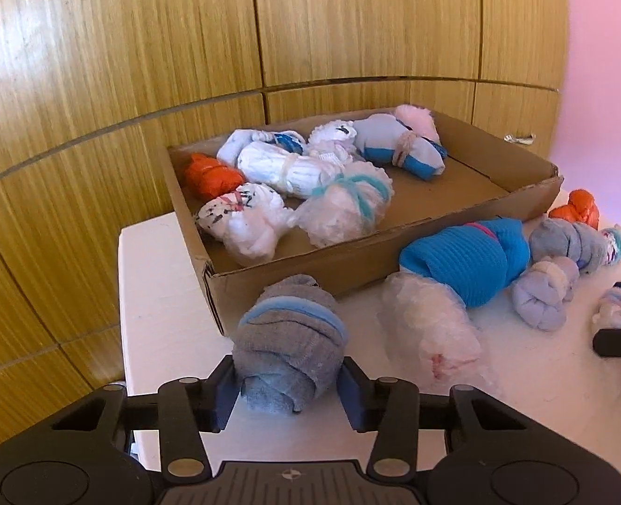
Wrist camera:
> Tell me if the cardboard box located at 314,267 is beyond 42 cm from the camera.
nope
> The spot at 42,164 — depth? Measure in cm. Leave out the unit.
25.6
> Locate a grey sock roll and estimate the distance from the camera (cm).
287,342, 11.8 cm
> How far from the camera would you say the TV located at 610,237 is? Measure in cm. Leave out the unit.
TV not visible
